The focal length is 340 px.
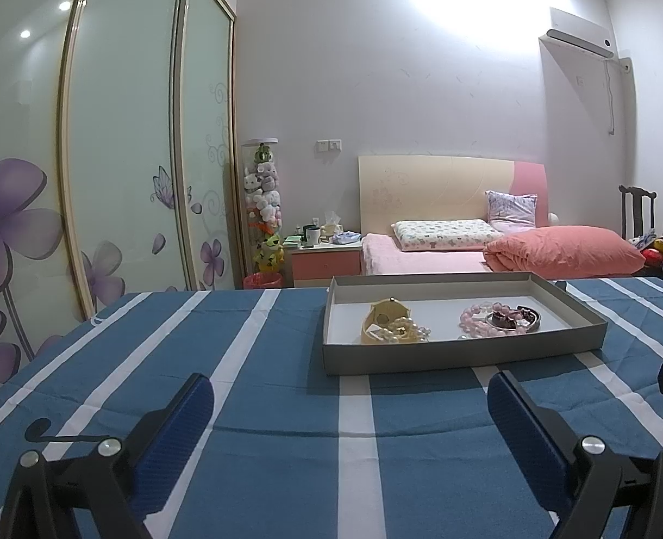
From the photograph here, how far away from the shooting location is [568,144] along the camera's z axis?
6.914 feet

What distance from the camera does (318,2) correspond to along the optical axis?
192.6 cm

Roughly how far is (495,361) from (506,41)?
2785mm

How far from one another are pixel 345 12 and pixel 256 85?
873 millimetres

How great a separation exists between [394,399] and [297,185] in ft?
7.164

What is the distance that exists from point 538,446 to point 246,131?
2484mm

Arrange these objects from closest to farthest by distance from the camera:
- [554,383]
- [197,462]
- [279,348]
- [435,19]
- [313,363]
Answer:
[197,462]
[554,383]
[313,363]
[279,348]
[435,19]

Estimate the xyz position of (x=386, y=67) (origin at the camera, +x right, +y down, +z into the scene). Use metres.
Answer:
(0.371, -1.450, 2.061)

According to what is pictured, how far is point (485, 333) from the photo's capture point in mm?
358

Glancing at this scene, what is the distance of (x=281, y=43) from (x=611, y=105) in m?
2.899

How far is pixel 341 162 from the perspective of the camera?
2.265 metres

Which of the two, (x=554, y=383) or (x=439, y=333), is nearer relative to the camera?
(x=554, y=383)

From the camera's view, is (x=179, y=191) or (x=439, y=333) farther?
(x=179, y=191)

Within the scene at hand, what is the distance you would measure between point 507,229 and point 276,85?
74.06 inches

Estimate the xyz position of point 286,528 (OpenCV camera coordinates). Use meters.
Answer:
(-0.029, 0.151, 0.151)

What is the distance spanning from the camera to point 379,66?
2061 mm

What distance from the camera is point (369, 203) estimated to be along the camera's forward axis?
226.6cm

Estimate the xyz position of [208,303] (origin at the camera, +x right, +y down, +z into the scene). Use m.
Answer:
(-0.199, 0.053, 0.513)

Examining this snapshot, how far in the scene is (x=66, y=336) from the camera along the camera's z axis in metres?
0.397

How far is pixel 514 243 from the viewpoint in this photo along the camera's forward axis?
1.303m

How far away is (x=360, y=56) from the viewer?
2046mm

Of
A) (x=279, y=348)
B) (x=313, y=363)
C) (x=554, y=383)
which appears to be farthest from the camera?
(x=279, y=348)
